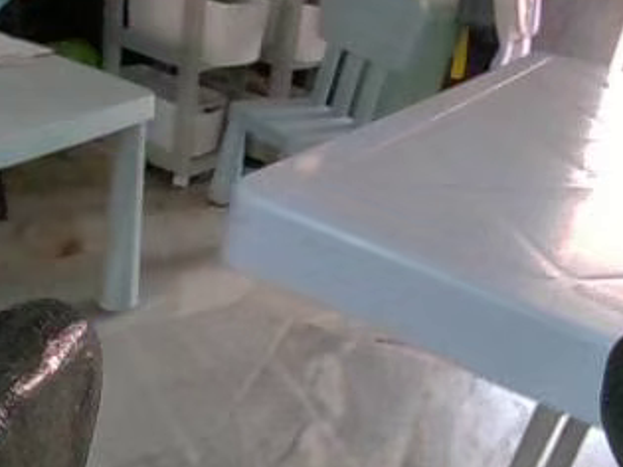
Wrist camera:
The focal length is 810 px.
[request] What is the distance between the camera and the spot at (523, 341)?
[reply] 0.343 m
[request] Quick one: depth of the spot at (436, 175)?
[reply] 0.493 m
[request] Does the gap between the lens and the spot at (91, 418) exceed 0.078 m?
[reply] yes
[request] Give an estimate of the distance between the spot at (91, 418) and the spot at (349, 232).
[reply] 0.281 m
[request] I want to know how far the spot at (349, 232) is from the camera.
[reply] 0.376 m
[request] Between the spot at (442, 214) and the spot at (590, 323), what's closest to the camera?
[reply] the spot at (590, 323)
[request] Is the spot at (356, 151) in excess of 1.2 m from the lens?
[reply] no
